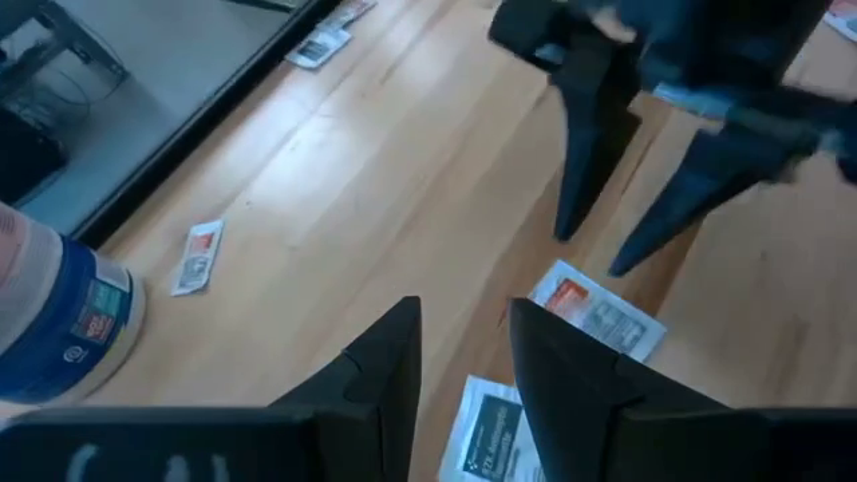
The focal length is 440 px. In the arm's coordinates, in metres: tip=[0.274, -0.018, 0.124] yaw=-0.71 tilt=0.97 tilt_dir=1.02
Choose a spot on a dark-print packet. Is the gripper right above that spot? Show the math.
Dark-print packet: at (489, 429)
Spot straight below the gripper: (510, 430)
Offset right in the image ~ -0.011 m
Offset up in the image ~ 0.002 m
Image right, in the arm's axes = (cos(yaw), sin(yaw)) = (cos(-0.71), sin(-0.71)) = (0.758, -0.652)
Image up, in the arm's axes = (-sin(yaw), cos(yaw)) = (0.652, 0.758)
Move = offset right * image right + offset up * image up = -0.011 * (0.758, -0.652) + 0.002 * (0.652, 0.758) = (-0.007, 0.009) m
New position = tip + move = (0.274, -0.018) + (-0.007, 0.009) = (0.267, -0.009) m
Length of the move = sqrt((-0.007)**2 + 0.009**2) = 0.011 m
Lined up (within 0.02 m)? 0.011 < 0.02, so yes
